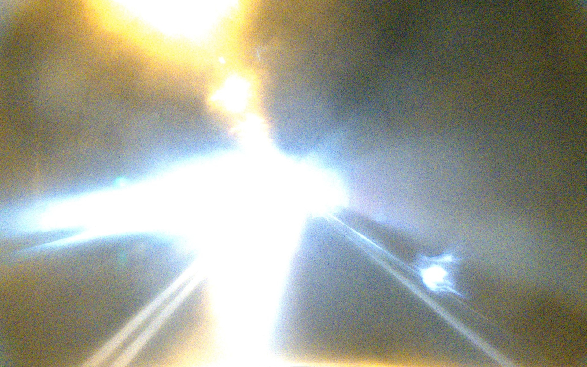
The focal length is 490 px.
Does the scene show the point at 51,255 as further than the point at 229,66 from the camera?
No

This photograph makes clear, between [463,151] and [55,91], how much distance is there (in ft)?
36.0

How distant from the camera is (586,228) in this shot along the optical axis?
5978mm

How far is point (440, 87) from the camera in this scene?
11100 mm

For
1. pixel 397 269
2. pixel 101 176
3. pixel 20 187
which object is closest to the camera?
pixel 397 269

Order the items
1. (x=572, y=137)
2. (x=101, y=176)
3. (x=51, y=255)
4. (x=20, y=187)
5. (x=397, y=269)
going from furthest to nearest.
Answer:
(x=101, y=176) → (x=20, y=187) → (x=51, y=255) → (x=397, y=269) → (x=572, y=137)

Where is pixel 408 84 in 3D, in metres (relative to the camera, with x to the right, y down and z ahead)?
(2.97, -2.45, 13.29)

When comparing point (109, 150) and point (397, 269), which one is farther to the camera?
point (109, 150)

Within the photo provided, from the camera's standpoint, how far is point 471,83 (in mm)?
9430

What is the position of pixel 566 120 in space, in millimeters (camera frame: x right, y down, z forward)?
(3556, -764, 6552)

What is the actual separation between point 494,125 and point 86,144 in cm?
1331

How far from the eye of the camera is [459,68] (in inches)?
379

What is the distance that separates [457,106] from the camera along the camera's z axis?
1015 centimetres

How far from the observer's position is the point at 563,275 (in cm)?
621

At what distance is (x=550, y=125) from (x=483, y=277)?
235 centimetres

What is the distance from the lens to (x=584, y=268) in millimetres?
5859

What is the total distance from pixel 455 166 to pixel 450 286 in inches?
165

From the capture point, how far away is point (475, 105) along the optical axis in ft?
30.8

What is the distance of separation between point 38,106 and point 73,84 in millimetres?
1932

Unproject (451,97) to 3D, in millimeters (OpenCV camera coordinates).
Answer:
(3271, -1690, 10566)

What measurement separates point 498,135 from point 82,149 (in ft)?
44.2

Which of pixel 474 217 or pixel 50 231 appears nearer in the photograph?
pixel 474 217

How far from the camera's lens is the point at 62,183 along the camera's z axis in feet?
49.9
